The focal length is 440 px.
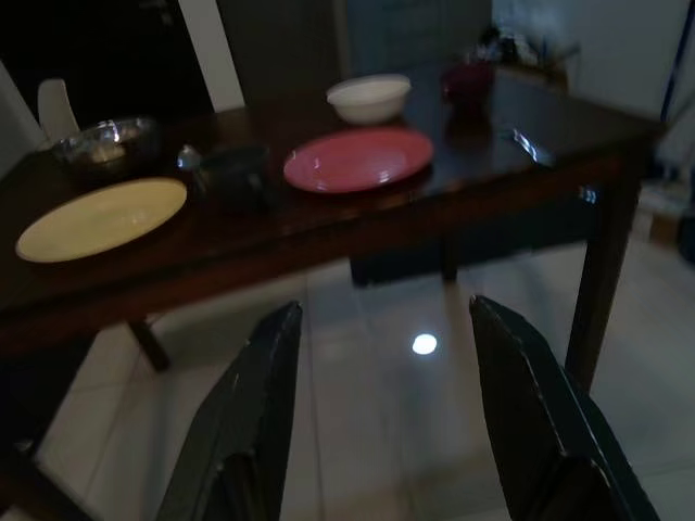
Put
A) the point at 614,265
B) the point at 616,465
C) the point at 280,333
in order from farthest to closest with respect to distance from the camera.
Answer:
the point at 614,265 > the point at 280,333 > the point at 616,465

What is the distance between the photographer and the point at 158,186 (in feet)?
2.113

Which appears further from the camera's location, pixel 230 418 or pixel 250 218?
pixel 250 218

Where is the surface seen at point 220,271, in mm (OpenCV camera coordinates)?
(-147, 14, 494)

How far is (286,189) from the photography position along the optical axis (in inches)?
22.85

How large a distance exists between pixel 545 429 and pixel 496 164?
1.671 feet

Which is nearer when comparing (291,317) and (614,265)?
(291,317)

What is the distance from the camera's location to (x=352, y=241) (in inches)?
20.25

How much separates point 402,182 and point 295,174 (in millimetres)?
149

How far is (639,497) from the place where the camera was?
62 mm

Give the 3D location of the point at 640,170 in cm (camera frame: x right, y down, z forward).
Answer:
(38.0, -11.7, 58.0)

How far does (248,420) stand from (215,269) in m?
0.443

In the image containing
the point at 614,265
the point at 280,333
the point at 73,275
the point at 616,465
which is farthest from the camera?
the point at 614,265

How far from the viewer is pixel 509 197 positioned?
0.540m

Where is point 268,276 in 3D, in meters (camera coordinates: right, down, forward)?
(-0.098, 0.020, 0.518)

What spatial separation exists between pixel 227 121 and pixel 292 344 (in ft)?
3.106

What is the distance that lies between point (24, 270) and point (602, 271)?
0.795 metres

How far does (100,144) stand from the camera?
2.489ft

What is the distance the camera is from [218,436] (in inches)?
2.70

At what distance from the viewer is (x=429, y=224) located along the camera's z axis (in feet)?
1.742

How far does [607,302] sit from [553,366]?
0.739 m

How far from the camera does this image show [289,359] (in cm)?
9.1

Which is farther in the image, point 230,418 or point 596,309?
point 596,309
